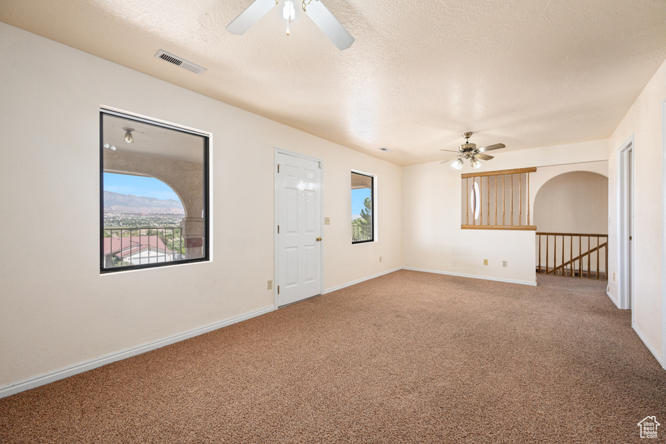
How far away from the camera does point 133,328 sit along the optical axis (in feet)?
8.04

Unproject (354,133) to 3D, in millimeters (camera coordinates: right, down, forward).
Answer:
(320, -1341, 4199)

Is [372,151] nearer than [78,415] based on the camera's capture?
No

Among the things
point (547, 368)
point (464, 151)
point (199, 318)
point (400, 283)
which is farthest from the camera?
point (400, 283)

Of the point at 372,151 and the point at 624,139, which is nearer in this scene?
the point at 624,139

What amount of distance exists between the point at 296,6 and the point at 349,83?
1.06 m

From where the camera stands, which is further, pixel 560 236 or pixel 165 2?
pixel 560 236

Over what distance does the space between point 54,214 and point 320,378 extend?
7.72 feet

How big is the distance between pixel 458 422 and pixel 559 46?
2.74m

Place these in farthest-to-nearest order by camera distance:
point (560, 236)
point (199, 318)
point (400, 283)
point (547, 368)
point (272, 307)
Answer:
point (560, 236) → point (400, 283) → point (272, 307) → point (199, 318) → point (547, 368)

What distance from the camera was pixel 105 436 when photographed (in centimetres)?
153

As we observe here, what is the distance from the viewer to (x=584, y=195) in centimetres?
701

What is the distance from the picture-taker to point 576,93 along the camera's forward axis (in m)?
2.87

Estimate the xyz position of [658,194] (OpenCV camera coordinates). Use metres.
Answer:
(2.73, -0.23, 2.32)

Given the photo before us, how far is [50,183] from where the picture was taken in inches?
81.3

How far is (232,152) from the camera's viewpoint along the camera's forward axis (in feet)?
10.6

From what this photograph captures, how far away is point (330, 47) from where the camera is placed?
2133mm

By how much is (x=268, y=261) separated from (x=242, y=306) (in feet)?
2.06

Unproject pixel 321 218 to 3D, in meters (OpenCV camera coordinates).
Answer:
(-0.18, -0.05, 4.44)

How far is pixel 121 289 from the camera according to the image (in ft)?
7.82

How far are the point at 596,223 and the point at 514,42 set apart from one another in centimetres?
721

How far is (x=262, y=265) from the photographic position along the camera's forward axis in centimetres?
354

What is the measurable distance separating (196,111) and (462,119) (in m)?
3.20
